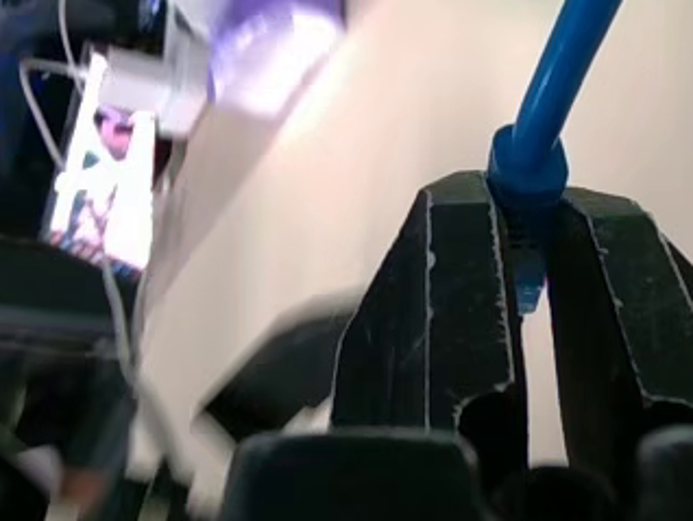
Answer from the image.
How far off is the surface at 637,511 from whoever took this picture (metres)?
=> 0.057 m
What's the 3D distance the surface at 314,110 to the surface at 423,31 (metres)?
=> 0.129 m
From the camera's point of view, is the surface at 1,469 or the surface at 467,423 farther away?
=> the surface at 1,469
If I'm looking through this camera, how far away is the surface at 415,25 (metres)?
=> 0.368 m
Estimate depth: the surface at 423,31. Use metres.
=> 0.360 m
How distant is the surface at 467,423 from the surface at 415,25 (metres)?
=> 0.324 m
